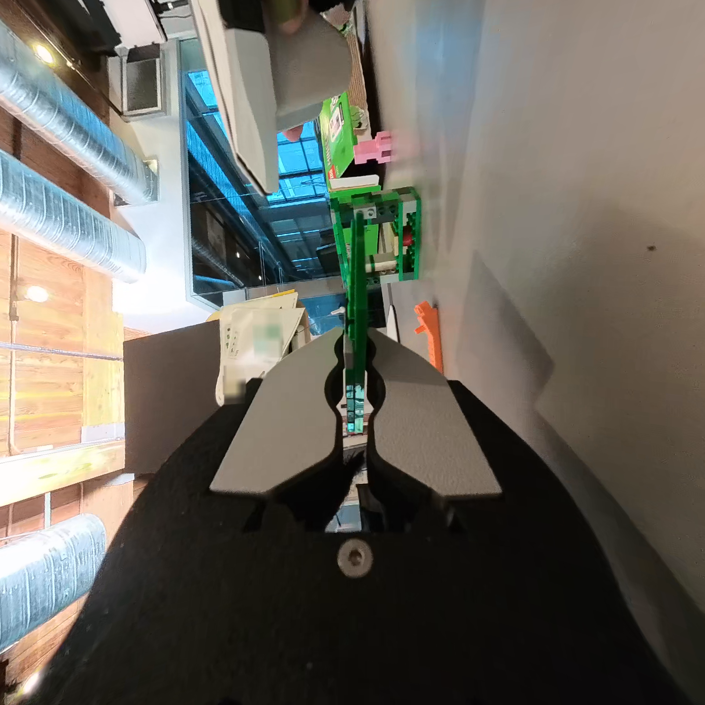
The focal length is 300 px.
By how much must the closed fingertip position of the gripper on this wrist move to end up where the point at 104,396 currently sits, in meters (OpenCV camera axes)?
(-2.314, 0.418, 2.611)

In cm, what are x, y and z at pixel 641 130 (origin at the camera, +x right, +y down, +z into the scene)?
(5.0, -3.8, 5.1)

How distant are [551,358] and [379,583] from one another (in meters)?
0.073

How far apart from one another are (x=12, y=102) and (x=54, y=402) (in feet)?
7.024

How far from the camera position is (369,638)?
0.041 m

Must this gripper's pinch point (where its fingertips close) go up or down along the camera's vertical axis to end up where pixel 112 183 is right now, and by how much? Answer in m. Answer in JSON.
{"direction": "up", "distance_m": 1.513}

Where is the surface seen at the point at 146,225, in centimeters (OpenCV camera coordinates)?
(-204.7, -126.2, 294.2)

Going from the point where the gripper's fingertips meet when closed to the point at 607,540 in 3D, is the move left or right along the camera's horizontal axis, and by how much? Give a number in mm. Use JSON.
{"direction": "right", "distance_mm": 60}

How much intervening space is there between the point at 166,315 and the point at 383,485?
3.644m

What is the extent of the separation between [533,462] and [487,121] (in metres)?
0.112

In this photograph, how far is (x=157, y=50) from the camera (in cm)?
148.0

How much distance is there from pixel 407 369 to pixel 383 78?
0.351 meters

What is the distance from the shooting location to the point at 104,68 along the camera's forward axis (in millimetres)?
3195

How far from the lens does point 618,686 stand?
3.8cm

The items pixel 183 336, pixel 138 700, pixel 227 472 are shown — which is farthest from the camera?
pixel 183 336

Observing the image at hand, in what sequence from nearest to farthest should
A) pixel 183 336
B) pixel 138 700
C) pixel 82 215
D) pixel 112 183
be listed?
pixel 138 700, pixel 183 336, pixel 82 215, pixel 112 183

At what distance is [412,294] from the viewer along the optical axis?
0.953 feet

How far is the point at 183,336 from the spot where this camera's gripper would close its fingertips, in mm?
576

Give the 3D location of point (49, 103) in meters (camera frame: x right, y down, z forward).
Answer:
(-2.077, -1.707, 2.027)

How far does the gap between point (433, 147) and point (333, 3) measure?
75 mm

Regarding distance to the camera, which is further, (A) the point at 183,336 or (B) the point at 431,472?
(A) the point at 183,336

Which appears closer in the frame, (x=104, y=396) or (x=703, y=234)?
(x=703, y=234)

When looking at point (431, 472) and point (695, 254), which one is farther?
point (431, 472)

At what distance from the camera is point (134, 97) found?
10.121 feet

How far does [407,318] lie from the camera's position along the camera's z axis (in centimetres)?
34.2

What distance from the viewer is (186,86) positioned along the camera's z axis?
3.618 m

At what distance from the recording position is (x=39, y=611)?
4.980ft
